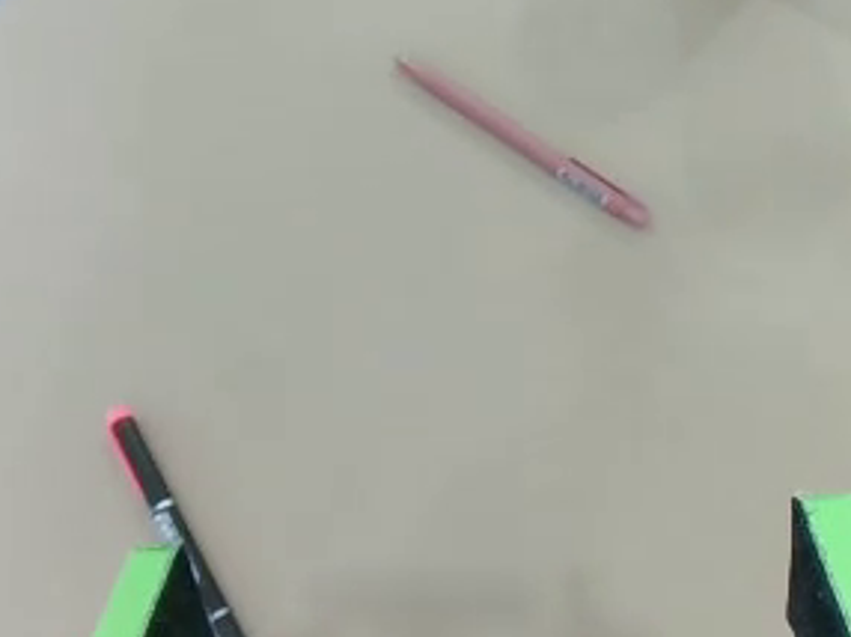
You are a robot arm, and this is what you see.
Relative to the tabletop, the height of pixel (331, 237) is 0.0 cm.
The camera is 46.0 cm above the tabletop.
